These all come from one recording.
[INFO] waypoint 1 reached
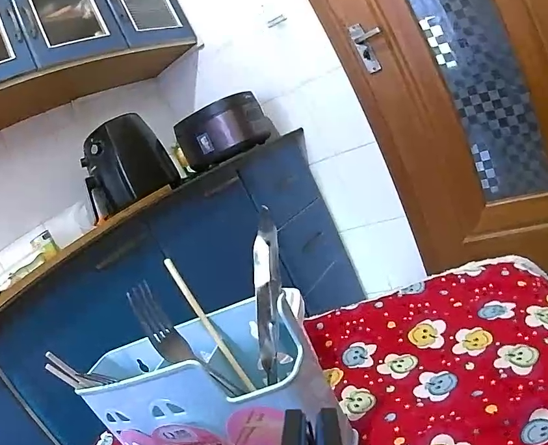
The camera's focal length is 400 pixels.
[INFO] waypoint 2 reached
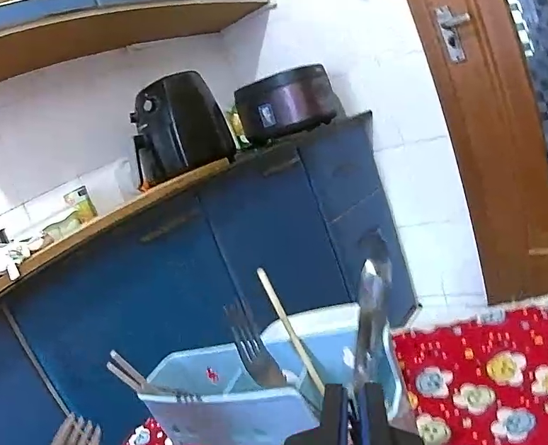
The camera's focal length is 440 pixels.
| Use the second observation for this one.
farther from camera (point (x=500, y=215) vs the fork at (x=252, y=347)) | Point (x=500, y=215) |
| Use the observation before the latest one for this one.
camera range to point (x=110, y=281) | 32 inches |
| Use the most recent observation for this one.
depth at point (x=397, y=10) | 50 inches |
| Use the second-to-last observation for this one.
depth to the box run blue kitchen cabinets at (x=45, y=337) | 26 inches |
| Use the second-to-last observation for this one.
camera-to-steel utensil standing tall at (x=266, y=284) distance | 10 inches |
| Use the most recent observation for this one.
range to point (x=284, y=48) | 62 inches |
